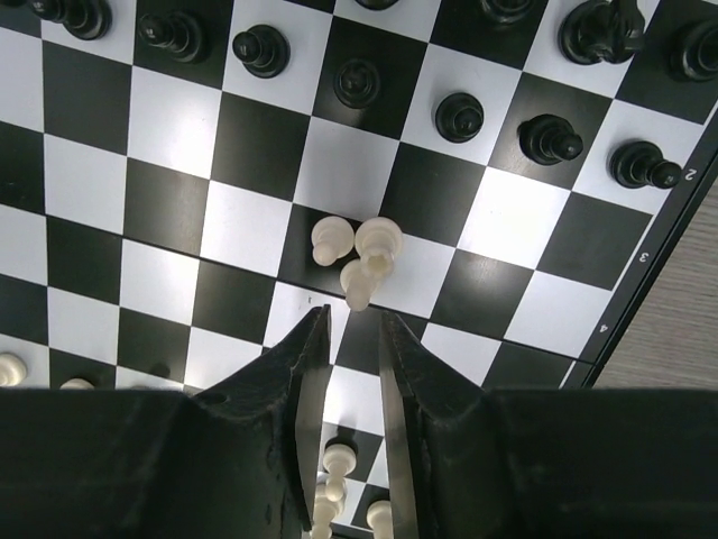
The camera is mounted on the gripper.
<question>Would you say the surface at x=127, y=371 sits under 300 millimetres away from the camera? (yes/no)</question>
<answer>yes</answer>
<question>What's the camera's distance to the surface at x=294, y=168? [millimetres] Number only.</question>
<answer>157</answer>
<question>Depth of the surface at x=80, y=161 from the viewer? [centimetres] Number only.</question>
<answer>16.2</answer>
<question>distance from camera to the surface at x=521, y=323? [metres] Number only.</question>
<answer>0.175</answer>
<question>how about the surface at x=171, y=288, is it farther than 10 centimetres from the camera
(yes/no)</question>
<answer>yes</answer>
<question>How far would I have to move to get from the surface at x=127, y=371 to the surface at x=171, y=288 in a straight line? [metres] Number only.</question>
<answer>0.051</answer>
